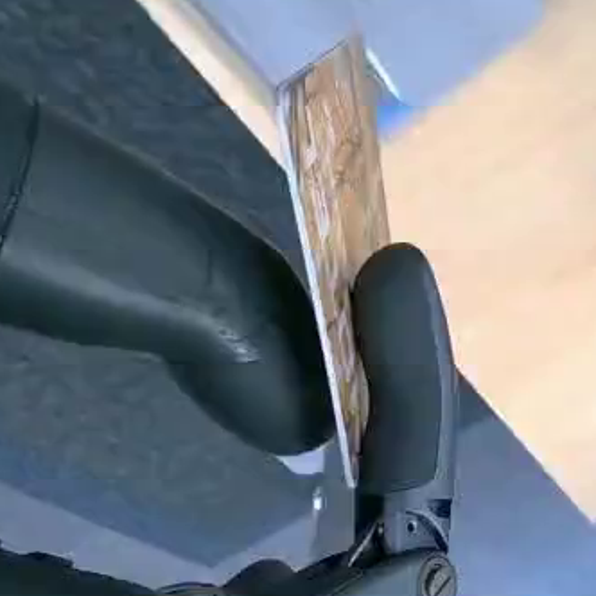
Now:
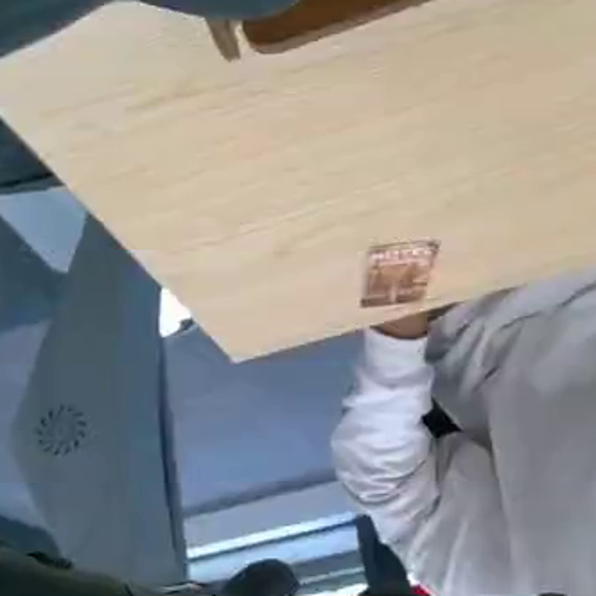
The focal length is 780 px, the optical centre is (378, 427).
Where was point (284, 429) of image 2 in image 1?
[526, 583]
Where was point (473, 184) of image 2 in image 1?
out of view
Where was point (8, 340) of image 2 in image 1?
[261, 549]
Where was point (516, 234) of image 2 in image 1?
out of view
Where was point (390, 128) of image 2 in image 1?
out of view
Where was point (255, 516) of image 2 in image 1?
out of view
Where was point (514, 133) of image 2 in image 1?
out of view
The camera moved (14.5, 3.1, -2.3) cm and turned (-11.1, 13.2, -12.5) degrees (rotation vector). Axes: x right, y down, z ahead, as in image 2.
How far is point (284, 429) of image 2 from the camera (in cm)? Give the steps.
Same point in image 1: (526, 583)
Lens distortion: small
Corrected for the turn = (526, 583) rotated by (11.1, -13.2, 12.5) degrees = (325, 437)
Shift in x = 325 - 284 = 41 px
Pixels from centre = 325 - 378 = -53 px
Depth = (focal length * move right - pixels from centre * move ahead) / shift = (780 * 14.5 - (-53) * (-2.3)) / 41 = (11310 - 121.9) / 41 = 11188.1 / 41 = 272.9 cm
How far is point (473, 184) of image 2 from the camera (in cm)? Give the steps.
Same point in image 1: out of view, so can't triangulate
Depth by eye: about 51.7 cm
